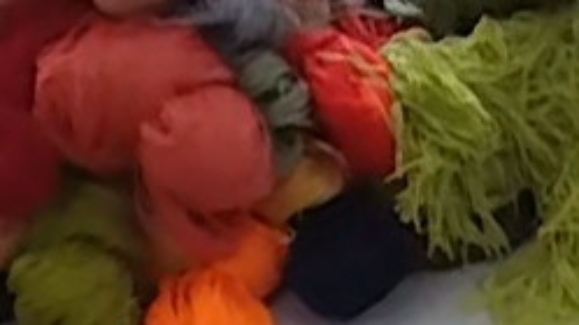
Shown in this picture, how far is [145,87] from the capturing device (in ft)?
2.29

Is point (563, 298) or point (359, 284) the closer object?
point (563, 298)

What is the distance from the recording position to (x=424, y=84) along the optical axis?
26.19 inches

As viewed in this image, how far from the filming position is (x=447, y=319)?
687 millimetres

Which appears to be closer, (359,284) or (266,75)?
(266,75)

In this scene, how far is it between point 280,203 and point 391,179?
0.07 m

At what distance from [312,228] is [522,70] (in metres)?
0.14

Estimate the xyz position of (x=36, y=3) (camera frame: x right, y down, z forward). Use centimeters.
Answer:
(-13.2, -8.3, 70.1)

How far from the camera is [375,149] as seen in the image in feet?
2.26

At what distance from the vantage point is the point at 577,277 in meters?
0.66

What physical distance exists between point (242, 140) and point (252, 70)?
0.04 m

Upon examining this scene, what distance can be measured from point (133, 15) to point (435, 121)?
0.545 feet

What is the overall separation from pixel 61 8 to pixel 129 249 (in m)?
0.13

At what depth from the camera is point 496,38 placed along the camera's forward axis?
69.4 centimetres

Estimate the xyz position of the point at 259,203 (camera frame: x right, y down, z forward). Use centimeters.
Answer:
(-1.6, 2.1, 68.2)

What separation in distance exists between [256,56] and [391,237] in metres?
0.13

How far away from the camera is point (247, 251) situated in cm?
70.0

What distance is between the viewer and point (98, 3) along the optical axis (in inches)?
27.10

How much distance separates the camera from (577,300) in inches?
25.54

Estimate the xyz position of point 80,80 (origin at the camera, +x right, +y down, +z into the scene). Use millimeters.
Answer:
(-103, -41, 660)
